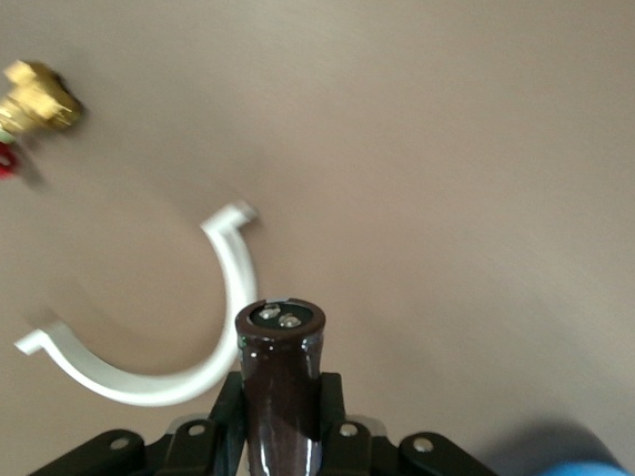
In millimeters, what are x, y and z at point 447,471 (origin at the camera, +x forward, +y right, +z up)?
(98, 30, -54)

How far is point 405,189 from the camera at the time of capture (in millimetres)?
267

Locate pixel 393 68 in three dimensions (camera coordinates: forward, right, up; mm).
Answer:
(254, 44, 99)

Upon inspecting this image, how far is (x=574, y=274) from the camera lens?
26.3 centimetres

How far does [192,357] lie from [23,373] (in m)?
0.148

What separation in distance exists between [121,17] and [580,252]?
318mm

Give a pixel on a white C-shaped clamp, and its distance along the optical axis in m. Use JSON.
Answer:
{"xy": [173, 391], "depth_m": 0.293}

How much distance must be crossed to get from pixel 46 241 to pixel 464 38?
310 millimetres

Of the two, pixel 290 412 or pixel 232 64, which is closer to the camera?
pixel 290 412

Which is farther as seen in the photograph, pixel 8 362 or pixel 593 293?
pixel 8 362

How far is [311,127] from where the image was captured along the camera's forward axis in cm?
26.7

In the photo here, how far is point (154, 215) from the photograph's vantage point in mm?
292

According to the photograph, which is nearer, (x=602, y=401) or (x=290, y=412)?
(x=290, y=412)

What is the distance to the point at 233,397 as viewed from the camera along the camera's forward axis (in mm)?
138

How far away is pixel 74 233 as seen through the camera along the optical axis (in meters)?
0.303

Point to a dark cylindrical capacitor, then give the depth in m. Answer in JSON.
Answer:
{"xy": [280, 406], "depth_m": 0.133}

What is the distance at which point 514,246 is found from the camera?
265mm

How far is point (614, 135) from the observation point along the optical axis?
9.66 inches

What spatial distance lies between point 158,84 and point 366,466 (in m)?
0.258
